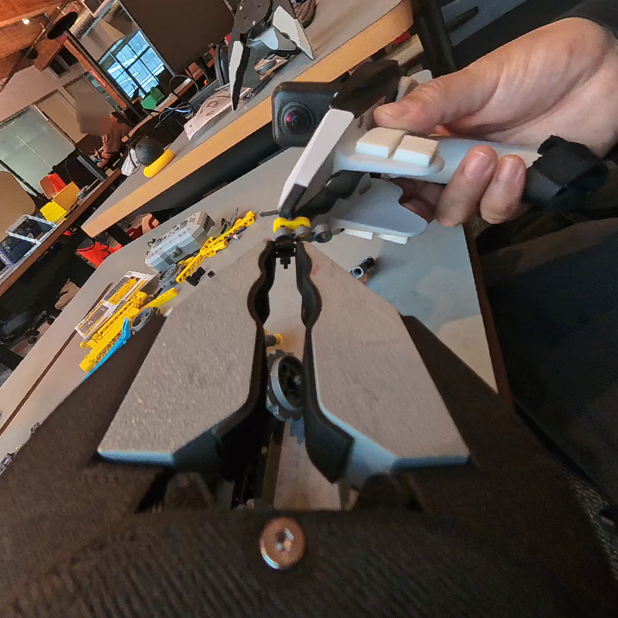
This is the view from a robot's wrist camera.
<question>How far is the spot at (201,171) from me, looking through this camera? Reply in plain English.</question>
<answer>661 mm or so.</answer>
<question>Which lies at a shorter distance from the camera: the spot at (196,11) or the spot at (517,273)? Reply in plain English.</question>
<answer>The spot at (517,273) is closest.</answer>
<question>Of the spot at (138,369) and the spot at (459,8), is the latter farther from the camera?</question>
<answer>yes</answer>
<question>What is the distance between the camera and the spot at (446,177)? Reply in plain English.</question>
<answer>The spot at (446,177) sits about 206 mm away.</answer>
